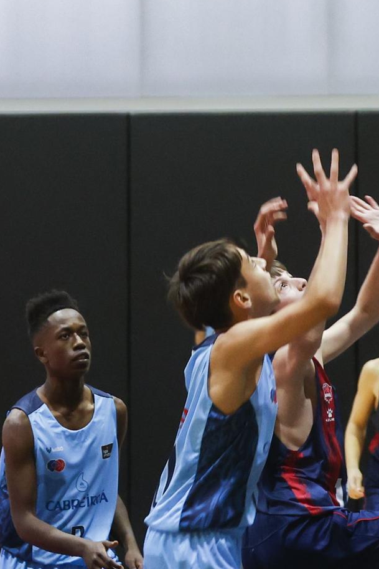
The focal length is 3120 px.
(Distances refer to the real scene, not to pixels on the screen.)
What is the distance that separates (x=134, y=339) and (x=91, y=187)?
0.94 meters

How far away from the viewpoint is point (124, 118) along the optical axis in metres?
18.3

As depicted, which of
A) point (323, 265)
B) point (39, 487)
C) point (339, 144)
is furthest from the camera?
point (339, 144)

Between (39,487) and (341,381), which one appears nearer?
(39,487)

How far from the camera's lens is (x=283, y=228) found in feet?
60.1

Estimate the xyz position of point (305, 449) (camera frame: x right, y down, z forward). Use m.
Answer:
(0.30, 0.43, 8.22)

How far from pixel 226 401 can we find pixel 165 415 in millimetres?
11078

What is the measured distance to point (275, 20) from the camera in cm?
1882

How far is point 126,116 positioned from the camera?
18301 millimetres

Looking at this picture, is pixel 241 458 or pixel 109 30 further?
pixel 109 30

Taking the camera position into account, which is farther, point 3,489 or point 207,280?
point 3,489

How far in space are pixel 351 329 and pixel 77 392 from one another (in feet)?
3.55

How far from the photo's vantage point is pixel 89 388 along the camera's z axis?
32.2 feet

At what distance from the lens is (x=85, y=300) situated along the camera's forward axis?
60.4 feet

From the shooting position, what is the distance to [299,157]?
18.2 metres

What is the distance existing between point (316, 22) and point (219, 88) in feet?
2.33

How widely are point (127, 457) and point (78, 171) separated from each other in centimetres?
172

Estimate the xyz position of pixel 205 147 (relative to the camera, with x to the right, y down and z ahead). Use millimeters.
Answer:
(95, -802, 18239)

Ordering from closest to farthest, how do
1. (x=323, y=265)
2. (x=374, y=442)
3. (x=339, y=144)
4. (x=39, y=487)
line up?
(x=323, y=265) < (x=39, y=487) < (x=374, y=442) < (x=339, y=144)

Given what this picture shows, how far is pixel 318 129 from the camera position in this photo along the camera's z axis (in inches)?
714

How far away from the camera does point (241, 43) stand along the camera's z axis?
1884 cm

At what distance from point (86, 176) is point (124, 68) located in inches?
34.5

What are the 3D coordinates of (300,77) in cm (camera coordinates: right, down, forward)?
(67, -124, 1875)
